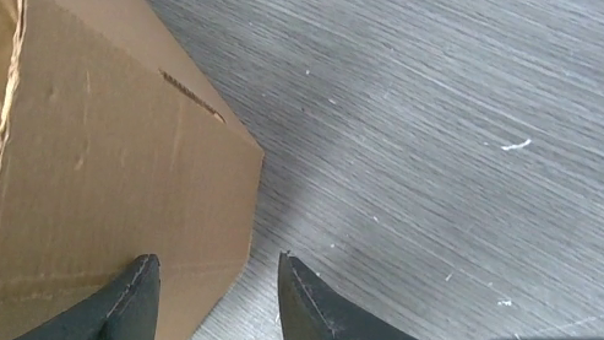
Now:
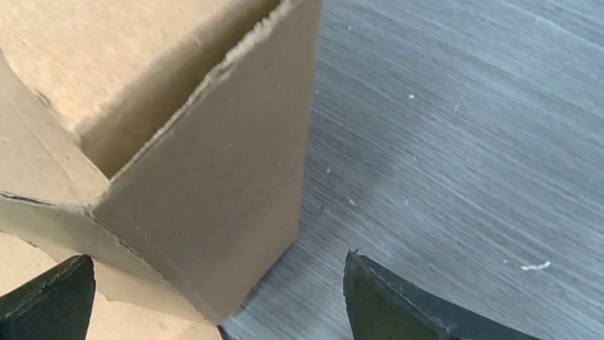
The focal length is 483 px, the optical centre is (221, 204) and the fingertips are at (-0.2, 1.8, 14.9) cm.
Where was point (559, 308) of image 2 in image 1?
[540, 184]
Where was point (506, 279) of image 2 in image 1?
[487, 161]
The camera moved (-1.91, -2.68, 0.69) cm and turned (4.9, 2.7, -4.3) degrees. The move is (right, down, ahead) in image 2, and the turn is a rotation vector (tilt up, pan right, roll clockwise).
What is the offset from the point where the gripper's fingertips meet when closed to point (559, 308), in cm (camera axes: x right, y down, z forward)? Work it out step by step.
Same point in image 1: (540, 184)
Lens distortion: small
Without the rotation = (540, 184) rotated by (-4.9, -2.7, 4.3) degrees = (508, 248)
Parallax in y = 248 - 308 = -60 px
Pixels from centre = 248 - 204 = 44 px
Depth = (focal length × move down - pixels from centre × move ahead) / parallax = (483 × (-2.68) - 44 × 0.69) / (-60) = (-1294.44 - 30.36) / (-60) = -1324.8 / (-60) = 22.1 cm
Right of the camera ≈ 15.7 cm
Down from the camera ≈ 4.8 cm
Offset = (right, down, depth) - fingertips = (15.7, 4.8, 22.1) - (-0.2, 1.8, 14.9) = (15.9, 3.0, 7.2) cm
Between the fingers? no
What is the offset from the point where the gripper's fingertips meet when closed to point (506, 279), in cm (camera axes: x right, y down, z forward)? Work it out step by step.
Same point in image 1: (487, 161)
Lens distortion: small
Without the rotation = (487, 161) rotated by (-4.9, -2.7, 4.3) degrees = (458, 222)
Parallax in y = 222 - 279 = -57 px
Pixels from centre = 222 - 204 = 18 px
Depth = (focal length × move down - pixels from centre × move ahead) / parallax = (483 × (-2.68) - 18 × 0.69) / (-57) = (-1294.44 - 12.42) / (-57) = -1306.86 / (-57) = 22.9 cm
Right of the camera ≈ 13.7 cm
Down from the camera ≈ 3.6 cm
Offset = (right, down, depth) - fingertips = (13.7, 3.6, 22.9) - (-0.2, 1.8, 14.9) = (13.9, 1.8, 8.0) cm
Between the fingers? no
